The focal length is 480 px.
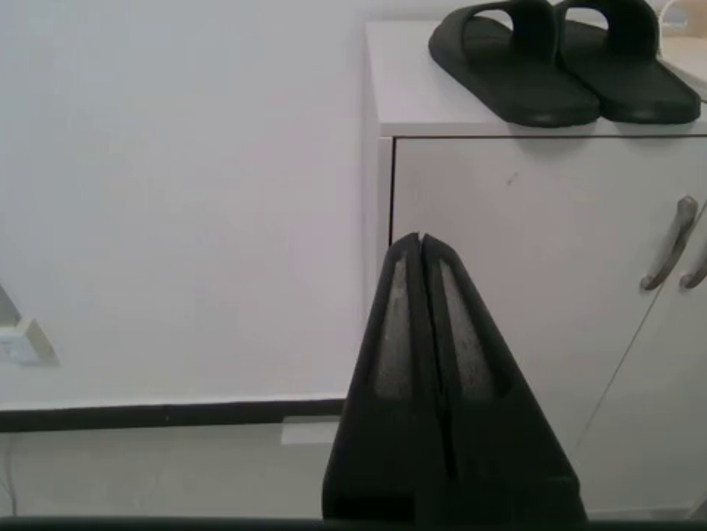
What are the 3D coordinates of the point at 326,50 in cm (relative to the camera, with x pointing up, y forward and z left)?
(26.5, 60.0, 3.4)

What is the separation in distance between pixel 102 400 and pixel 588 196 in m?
0.993

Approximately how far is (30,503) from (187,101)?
33.01 inches

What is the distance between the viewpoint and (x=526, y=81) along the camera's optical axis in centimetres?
35.5

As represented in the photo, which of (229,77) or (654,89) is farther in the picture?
(229,77)

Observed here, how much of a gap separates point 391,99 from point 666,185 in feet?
0.769

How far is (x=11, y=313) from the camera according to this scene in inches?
32.69

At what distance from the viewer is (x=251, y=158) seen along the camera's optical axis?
0.678 metres

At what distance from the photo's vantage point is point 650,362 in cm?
52.7

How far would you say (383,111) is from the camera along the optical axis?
34.1 cm

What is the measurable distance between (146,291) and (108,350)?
17.6 cm

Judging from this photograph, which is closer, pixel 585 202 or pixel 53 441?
pixel 585 202

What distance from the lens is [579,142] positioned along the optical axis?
0.346 meters

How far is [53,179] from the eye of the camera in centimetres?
68.9

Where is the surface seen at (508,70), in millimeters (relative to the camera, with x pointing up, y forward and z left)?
(154, 373, -122)

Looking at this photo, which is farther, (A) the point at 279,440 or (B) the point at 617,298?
(A) the point at 279,440

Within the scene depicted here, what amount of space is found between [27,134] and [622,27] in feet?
2.321

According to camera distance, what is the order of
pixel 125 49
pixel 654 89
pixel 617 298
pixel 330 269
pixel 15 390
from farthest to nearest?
pixel 15 390 → pixel 330 269 → pixel 125 49 → pixel 617 298 → pixel 654 89

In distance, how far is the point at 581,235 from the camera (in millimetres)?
402

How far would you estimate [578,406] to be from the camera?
57.8 cm

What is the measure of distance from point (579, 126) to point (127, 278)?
0.715 m

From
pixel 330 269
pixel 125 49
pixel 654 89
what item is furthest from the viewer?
pixel 330 269

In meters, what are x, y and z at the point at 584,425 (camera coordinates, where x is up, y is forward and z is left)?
(-0.209, 0.608, -0.301)
